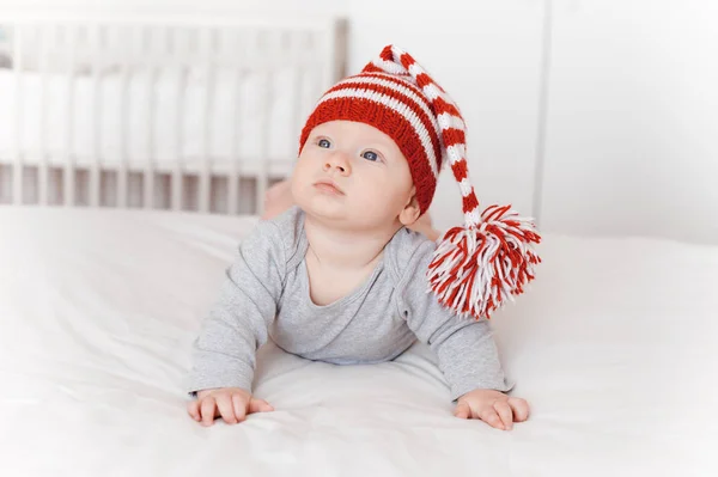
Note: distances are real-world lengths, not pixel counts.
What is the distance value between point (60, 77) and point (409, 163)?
75.4 inches

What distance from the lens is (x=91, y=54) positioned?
262 cm

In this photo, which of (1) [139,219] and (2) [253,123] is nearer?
(1) [139,219]

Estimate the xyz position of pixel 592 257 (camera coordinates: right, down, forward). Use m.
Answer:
(0.38, 0.03, 1.39)

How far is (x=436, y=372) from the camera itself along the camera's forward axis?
1.08 meters

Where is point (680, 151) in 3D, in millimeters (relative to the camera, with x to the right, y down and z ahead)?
(858, -233, 2271)

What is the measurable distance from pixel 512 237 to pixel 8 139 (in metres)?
2.09

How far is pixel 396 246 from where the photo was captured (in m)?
1.09

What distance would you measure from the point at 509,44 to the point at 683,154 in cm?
63

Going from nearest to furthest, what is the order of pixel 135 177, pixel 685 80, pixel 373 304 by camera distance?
1. pixel 373 304
2. pixel 685 80
3. pixel 135 177

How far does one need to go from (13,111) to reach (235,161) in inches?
28.0

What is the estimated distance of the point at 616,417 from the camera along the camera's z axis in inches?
34.1

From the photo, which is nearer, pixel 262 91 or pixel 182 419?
pixel 182 419

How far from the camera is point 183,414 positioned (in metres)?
0.88

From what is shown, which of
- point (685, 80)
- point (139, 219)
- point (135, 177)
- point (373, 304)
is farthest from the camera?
point (135, 177)

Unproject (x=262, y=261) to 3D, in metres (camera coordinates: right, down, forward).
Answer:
(-0.12, 0.03, 1.06)

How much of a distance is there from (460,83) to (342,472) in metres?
2.01

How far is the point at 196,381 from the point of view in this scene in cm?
94

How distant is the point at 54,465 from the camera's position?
0.72 meters

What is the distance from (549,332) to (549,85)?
5.17 feet

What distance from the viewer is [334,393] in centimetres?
98

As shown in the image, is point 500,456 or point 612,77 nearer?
point 500,456

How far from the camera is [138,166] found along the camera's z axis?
2.63 metres
